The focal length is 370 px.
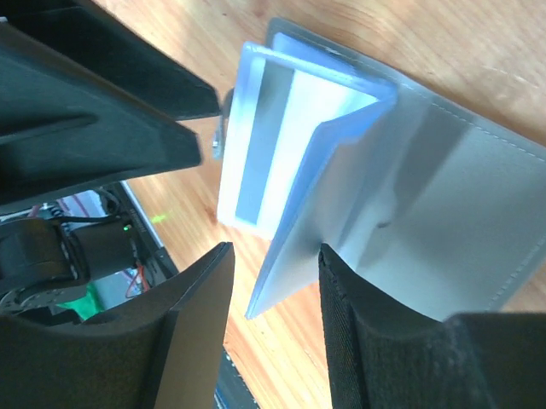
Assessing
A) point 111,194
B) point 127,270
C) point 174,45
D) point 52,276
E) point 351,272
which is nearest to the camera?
point 351,272

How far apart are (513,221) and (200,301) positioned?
4.41 inches

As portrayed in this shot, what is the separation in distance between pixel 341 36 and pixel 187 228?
0.768 ft

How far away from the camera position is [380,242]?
0.18 metres

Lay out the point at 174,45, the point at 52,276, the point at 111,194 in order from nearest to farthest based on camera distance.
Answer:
the point at 174,45 → the point at 52,276 → the point at 111,194

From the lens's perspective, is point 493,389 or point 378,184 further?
point 378,184

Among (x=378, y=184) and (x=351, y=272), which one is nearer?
(x=351, y=272)

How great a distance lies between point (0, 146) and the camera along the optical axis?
0.421ft

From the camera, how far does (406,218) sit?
162 mm

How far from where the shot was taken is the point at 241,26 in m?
0.21

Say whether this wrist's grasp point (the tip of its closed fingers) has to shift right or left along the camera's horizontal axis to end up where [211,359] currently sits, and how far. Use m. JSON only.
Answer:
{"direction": "left", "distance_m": 0.017}

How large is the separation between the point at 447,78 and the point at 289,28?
87 mm

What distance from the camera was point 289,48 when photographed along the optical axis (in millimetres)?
180

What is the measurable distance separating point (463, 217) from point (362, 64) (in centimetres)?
7.7

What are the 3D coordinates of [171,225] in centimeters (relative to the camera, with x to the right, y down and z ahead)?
(-10.1, 2.1, 37.0)

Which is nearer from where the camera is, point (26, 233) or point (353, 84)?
point (353, 84)

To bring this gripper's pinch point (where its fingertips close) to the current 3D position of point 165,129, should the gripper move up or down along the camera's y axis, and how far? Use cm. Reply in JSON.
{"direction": "up", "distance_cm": 4.5}

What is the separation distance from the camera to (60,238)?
1.253 feet

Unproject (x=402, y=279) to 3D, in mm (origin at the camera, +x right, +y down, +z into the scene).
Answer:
(62, 36, 173)

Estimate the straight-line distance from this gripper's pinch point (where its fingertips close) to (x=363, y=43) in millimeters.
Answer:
96

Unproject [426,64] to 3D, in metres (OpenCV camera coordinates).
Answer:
(0.059, -0.054, 0.137)

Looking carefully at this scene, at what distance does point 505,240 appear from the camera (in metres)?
0.13

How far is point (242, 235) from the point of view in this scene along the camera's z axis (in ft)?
0.89

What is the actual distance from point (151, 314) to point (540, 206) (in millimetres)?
126

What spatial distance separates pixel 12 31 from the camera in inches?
4.32

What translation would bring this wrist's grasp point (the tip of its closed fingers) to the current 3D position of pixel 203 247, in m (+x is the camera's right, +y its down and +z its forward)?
(-0.061, 0.019, 0.178)

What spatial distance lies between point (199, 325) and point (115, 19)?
132 millimetres
